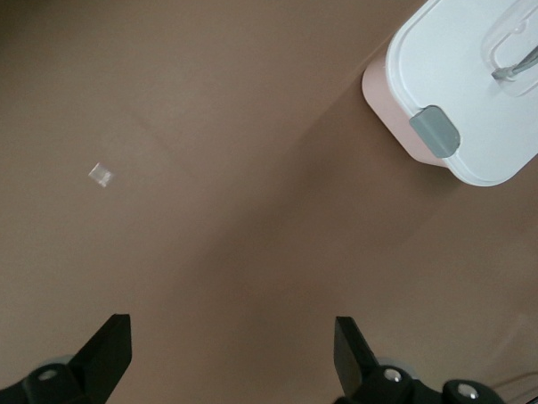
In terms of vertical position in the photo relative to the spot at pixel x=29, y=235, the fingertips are further down.
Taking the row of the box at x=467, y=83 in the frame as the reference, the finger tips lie below it.
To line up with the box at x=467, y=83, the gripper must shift right.
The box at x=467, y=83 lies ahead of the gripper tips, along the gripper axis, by 24.6 cm.
